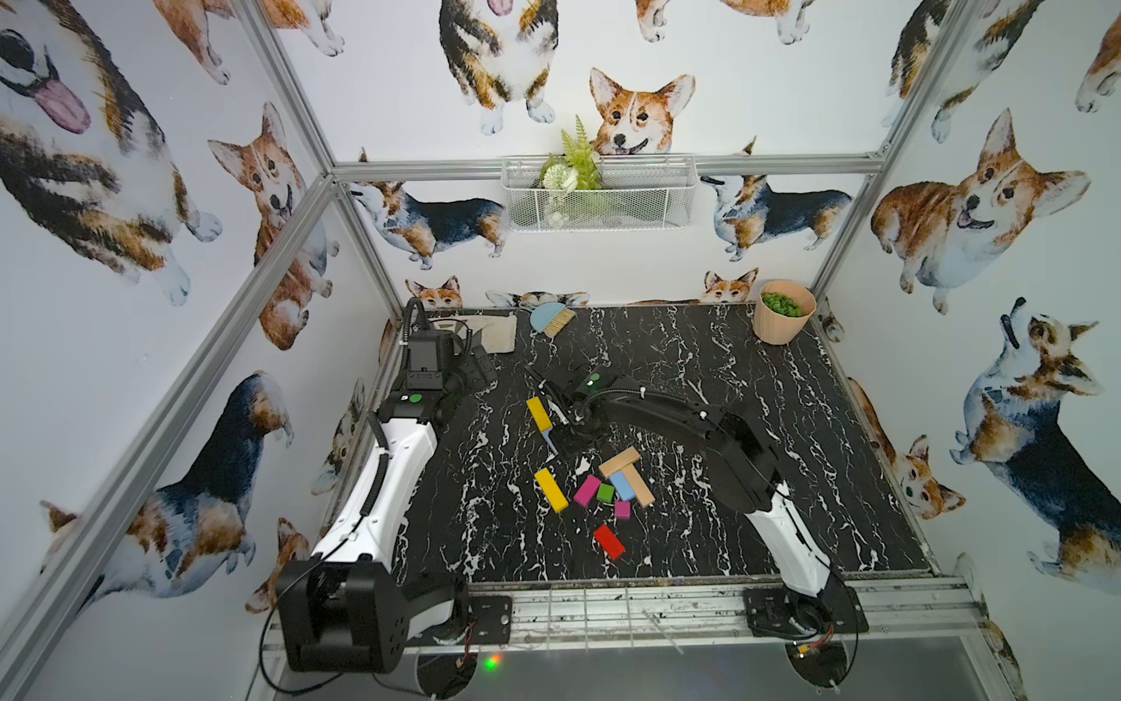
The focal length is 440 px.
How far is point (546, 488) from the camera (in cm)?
90.0
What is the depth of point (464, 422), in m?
1.01
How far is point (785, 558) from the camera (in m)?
0.63
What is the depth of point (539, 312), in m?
1.24
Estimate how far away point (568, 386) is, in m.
0.75
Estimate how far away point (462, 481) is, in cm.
92.0
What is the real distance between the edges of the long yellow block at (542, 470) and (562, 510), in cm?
9.1
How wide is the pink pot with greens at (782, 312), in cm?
12.8
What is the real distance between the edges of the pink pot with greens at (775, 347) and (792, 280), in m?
0.18
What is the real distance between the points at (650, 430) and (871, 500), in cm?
58.4
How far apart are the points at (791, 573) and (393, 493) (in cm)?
57.0
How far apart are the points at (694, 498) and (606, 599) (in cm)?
25.6
